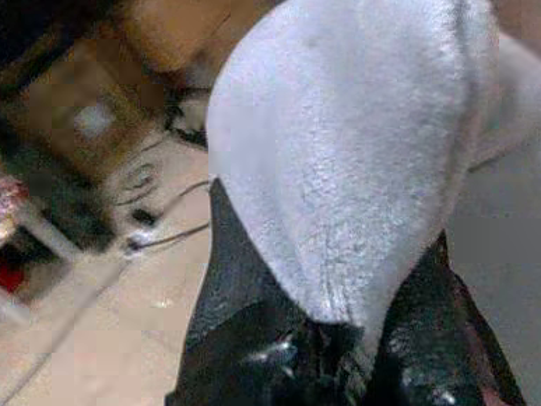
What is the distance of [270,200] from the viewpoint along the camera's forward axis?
6.6cm

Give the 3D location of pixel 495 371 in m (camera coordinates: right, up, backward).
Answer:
(0.024, -0.018, -0.062)

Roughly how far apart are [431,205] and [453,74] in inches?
0.54

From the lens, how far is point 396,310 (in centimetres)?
6.0

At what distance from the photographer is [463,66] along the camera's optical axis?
5.8 centimetres

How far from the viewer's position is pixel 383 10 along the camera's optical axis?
0.209 feet

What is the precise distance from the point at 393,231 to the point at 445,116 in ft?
0.043

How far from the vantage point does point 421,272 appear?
2.43 inches

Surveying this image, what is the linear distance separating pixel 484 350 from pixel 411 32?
3.5 cm

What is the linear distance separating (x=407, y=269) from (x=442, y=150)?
0.013 metres

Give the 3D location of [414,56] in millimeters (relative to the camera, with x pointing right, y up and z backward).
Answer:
(15, 16, -59)

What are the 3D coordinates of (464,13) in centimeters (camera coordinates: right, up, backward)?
(2.1, 2.1, -6.1)

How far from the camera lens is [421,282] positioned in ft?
0.200

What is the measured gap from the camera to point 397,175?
59mm

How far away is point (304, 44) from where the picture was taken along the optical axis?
6.9cm

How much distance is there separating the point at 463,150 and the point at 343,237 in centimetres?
1.6

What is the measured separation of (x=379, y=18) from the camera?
6.3cm
